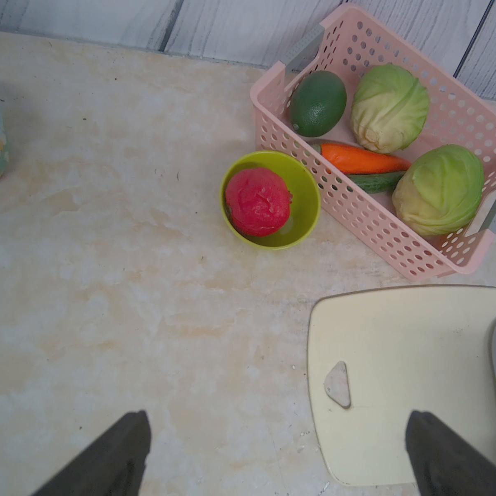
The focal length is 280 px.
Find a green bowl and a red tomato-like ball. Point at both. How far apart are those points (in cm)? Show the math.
Green bowl: pixel (306, 205), depth ≈ 32.2 cm
Red tomato-like ball: pixel (256, 191), depth ≈ 27.8 cm
Offset across the image ≈ 5.6 cm
Depth offset = 32.2 - 27.8 = 4.4 cm
Distance = √(offset across the image² + depth offset²) = √(5.6² + 4.4²) = 7.1 cm
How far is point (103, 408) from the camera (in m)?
0.272
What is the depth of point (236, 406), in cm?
28.8
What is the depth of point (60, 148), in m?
0.335
